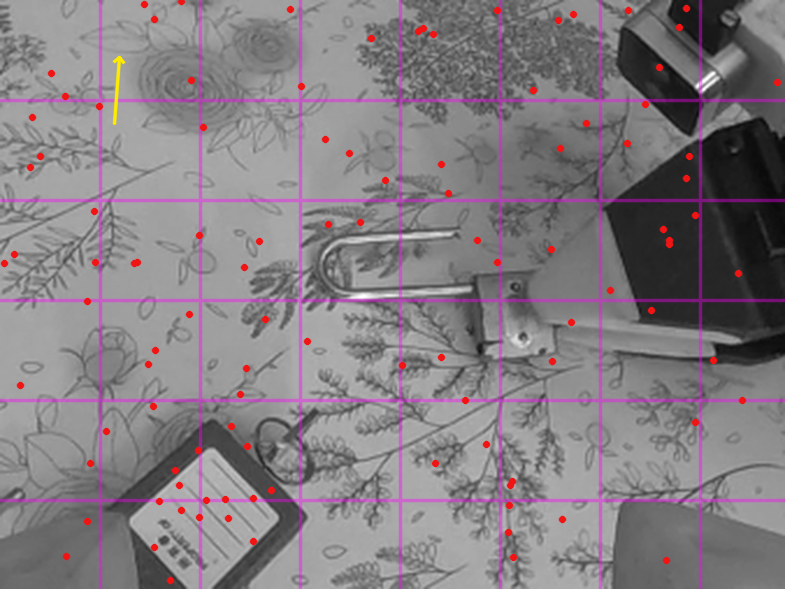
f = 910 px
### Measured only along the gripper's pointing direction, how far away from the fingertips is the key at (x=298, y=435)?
Around 14.1 centimeters.

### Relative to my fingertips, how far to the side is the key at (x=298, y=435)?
1.8 centimeters left.

